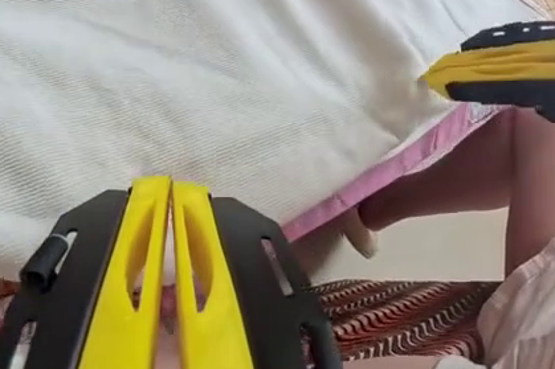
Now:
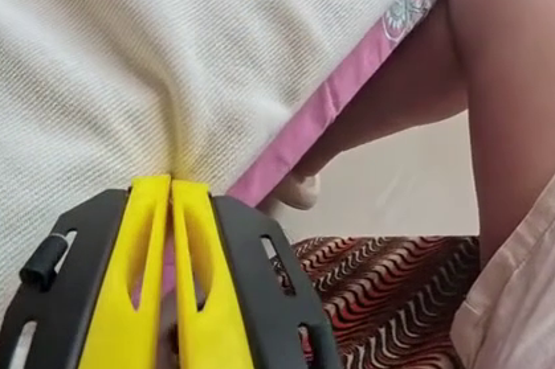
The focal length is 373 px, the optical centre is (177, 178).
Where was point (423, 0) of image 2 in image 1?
[490, 106]
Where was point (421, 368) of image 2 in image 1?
[455, 342]
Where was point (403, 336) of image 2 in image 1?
[439, 326]
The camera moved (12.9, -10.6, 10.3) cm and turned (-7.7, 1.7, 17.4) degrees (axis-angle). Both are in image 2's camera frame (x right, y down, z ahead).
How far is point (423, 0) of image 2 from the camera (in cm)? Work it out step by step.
Same point in image 1: (490, 106)
Lens distortion: too large to triangulate
Estimated depth ≈ 28.3 cm
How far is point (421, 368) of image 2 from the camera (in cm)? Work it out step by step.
Same point in image 1: (455, 342)
Lens distortion: too large to triangulate
Estimated depth ≈ 22.2 cm
